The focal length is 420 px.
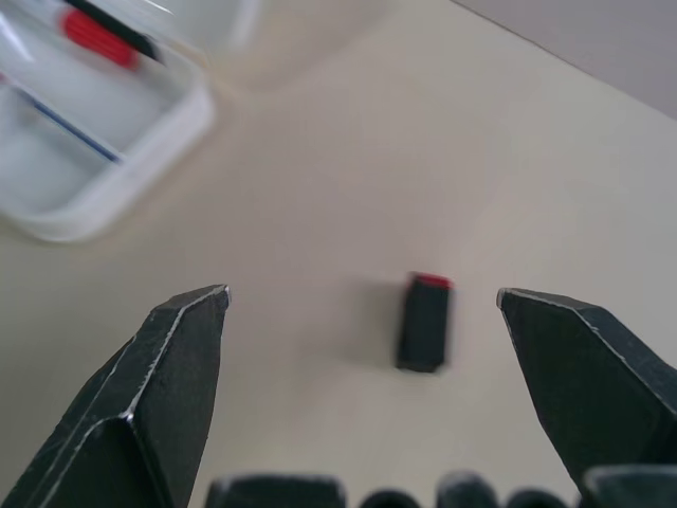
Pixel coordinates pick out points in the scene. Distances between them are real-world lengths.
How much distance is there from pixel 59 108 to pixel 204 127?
62mm

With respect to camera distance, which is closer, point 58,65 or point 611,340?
point 611,340

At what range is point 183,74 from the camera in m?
0.181

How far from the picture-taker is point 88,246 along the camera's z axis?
0.154 m

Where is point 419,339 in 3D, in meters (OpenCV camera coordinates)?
(0.028, 0.029, 0.142)

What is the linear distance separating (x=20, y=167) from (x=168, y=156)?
57 millimetres

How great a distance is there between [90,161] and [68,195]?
0.054 ft

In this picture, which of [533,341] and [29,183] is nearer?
[533,341]

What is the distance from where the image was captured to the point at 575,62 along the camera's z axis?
0.700 ft

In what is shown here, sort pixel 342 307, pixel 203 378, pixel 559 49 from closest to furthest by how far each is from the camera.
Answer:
1. pixel 203 378
2. pixel 342 307
3. pixel 559 49

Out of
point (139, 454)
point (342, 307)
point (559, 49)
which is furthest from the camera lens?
point (559, 49)

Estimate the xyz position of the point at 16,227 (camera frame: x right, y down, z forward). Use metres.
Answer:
(-0.120, -0.010, 0.156)

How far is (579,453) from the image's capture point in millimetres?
72

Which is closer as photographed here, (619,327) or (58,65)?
(619,327)

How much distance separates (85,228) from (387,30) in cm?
16.6

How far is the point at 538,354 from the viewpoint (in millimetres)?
85

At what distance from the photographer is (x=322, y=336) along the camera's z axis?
5.78 inches

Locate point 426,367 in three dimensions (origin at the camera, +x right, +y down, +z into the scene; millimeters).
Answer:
(30, 38, 140)

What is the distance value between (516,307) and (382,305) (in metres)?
0.068

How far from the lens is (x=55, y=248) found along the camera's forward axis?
6.04 inches

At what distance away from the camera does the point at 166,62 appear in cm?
18.2

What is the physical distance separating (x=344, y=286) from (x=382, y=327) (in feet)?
0.068

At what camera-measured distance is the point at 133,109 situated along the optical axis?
0.176 meters
